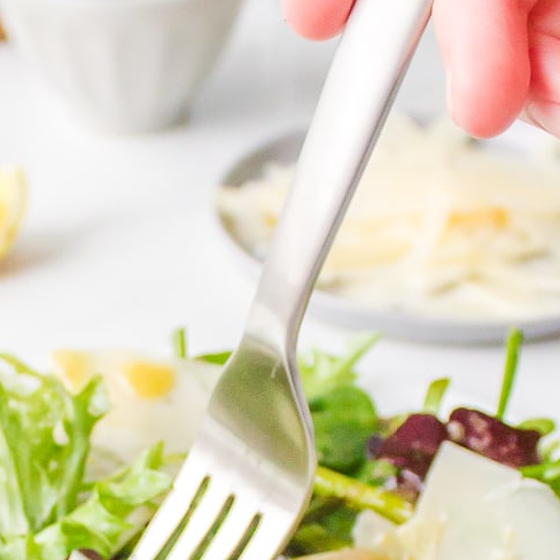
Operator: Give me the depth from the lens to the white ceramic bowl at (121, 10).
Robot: About 68.7 cm.
